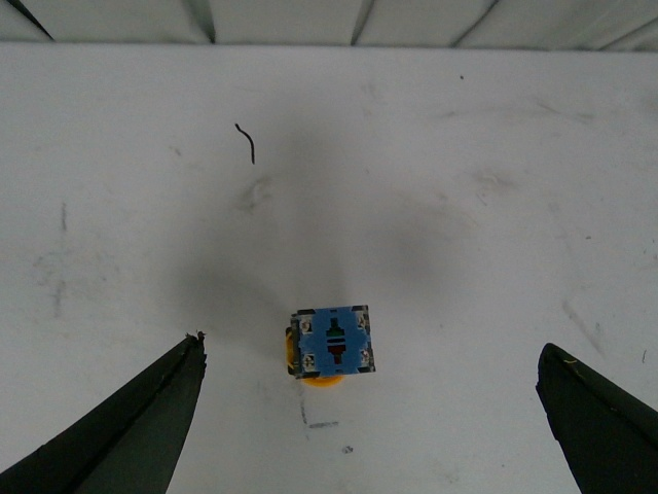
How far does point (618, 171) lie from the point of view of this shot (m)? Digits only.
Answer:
0.317
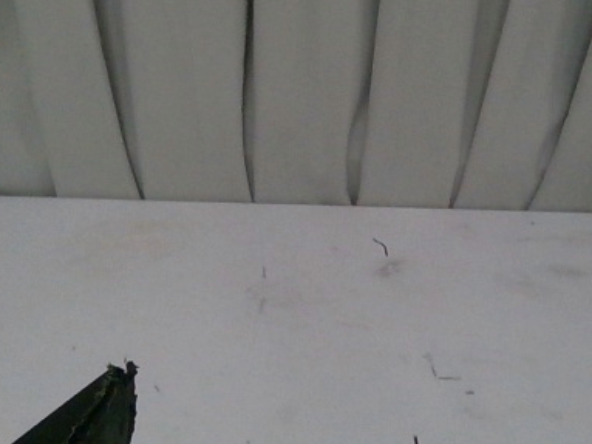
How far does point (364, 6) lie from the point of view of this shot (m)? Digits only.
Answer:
0.560
